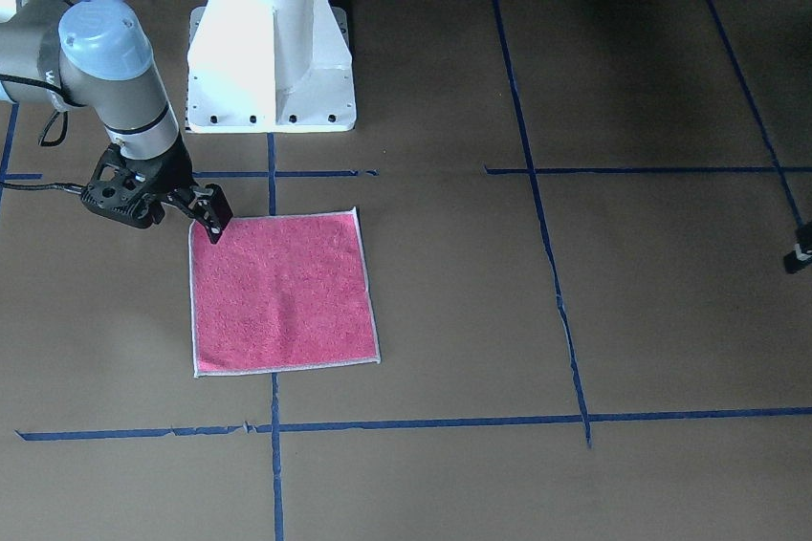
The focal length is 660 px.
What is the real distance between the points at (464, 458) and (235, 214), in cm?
47.0
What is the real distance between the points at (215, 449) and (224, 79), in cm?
60.4
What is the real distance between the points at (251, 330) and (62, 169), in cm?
38.8
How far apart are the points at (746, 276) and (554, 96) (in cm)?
40.9
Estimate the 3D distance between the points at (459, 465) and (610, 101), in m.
0.681
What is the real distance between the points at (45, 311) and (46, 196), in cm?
19.1
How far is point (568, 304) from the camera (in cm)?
92.6
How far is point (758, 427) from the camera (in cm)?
86.6
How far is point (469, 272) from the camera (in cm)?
94.4
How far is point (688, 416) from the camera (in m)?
0.870
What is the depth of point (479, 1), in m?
1.182
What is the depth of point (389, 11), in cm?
114.7
